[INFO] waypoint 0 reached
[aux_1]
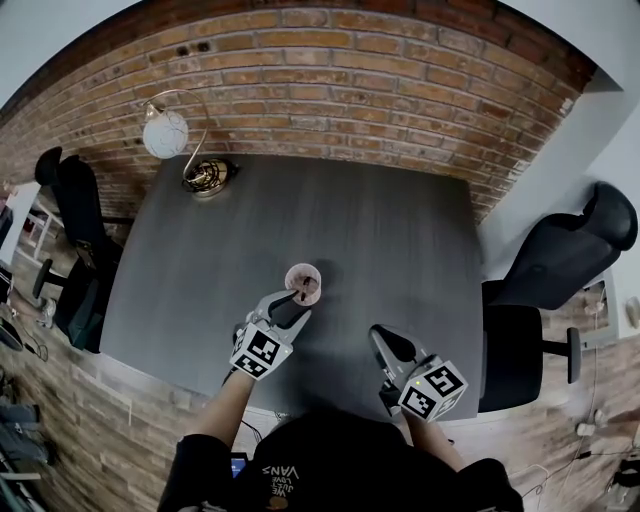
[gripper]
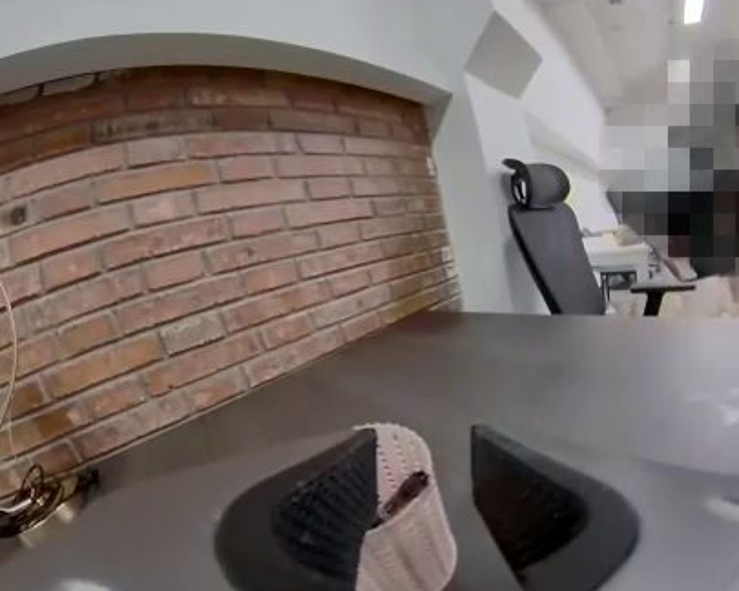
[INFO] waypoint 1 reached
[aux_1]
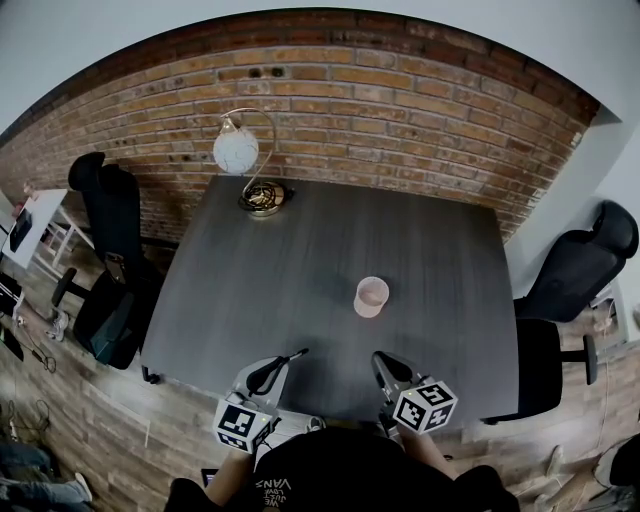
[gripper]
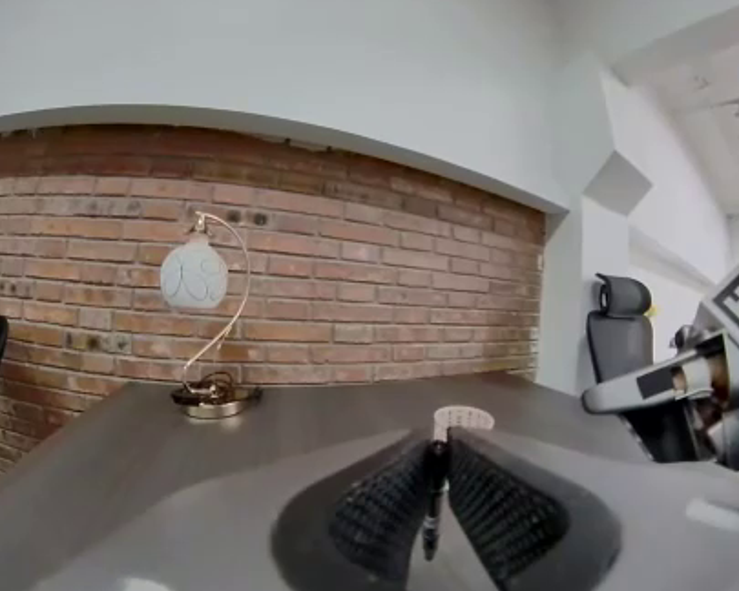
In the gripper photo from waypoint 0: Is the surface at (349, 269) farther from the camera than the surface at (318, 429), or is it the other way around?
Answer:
the surface at (349, 269)
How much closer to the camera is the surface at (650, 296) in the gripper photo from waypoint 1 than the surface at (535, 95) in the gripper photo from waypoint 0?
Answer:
35.6 cm
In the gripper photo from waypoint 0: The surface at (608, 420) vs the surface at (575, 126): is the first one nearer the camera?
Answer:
yes
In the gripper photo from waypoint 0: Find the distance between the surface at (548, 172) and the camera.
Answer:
71.2 cm
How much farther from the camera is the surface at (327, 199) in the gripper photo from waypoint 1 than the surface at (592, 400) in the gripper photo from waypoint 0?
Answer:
52.7 cm
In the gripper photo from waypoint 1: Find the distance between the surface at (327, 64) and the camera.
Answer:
62.6 cm
